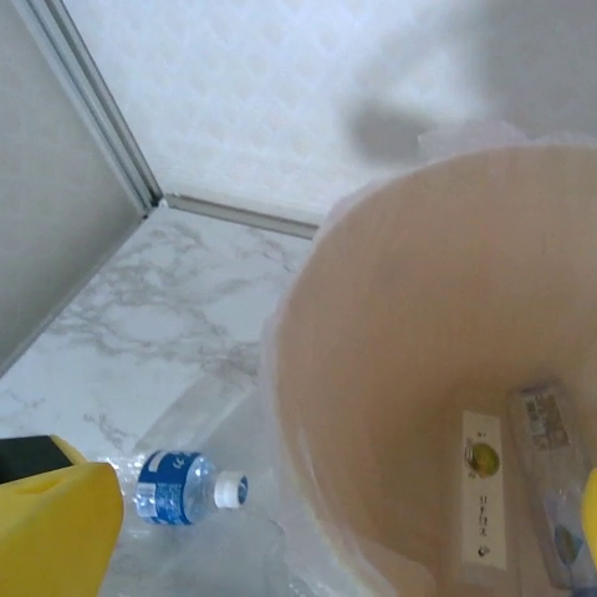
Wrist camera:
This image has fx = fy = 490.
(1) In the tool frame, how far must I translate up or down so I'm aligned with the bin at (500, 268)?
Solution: 4.8cm down
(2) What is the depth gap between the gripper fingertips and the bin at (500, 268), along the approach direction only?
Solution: 25.0cm
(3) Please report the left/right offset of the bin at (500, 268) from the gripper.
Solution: 10.2cm right
